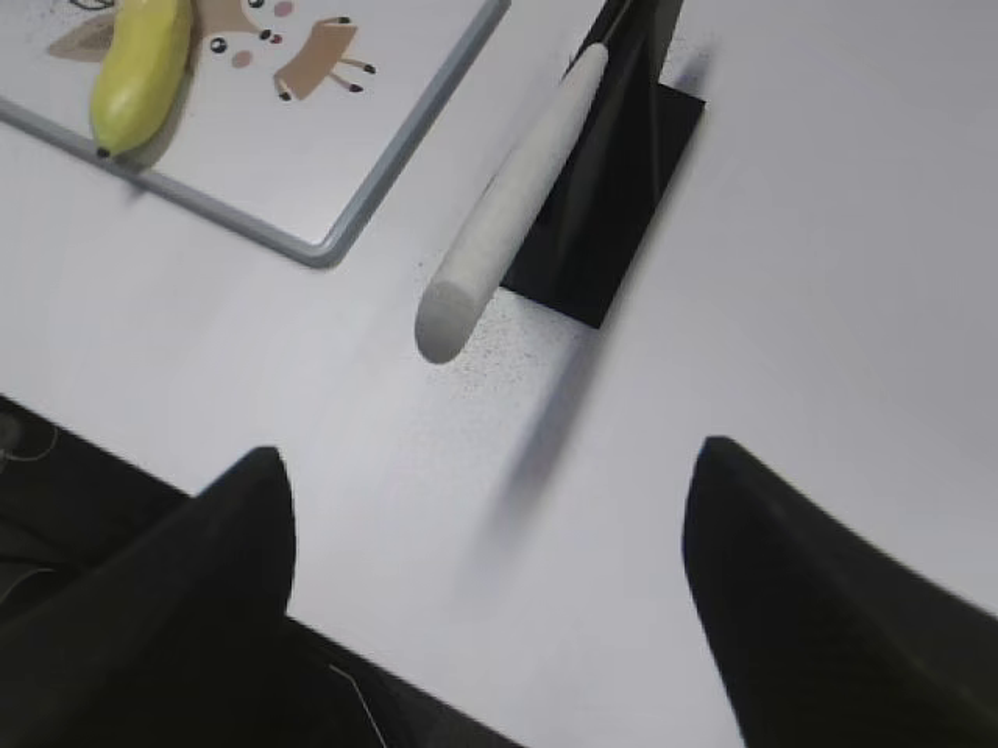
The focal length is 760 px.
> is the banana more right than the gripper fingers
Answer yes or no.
No
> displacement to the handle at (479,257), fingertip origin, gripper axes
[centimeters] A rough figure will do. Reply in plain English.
My fingers reach the handle once I move 0cm to the left, 0cm up and 12cm forward.
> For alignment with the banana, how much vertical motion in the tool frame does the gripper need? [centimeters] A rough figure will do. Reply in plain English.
The up/down move of the end effector in its own frame that lines it up with the banana is 3cm up.
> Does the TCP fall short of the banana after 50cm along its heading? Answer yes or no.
No
